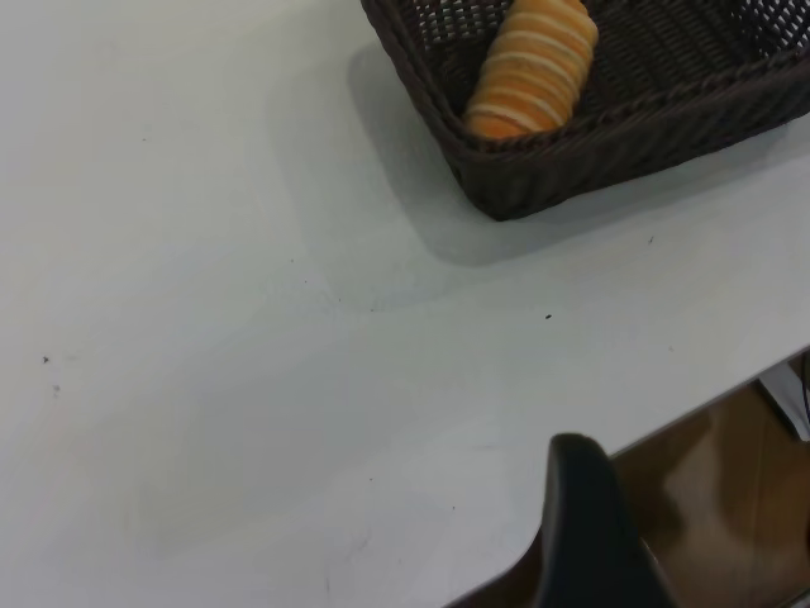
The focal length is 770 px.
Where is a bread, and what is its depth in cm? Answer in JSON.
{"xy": [535, 69], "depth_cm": 46.9}
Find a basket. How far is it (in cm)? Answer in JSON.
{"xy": [710, 56], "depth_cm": 54.3}
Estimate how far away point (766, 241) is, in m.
0.49
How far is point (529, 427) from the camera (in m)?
0.43
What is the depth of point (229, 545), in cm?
40.8
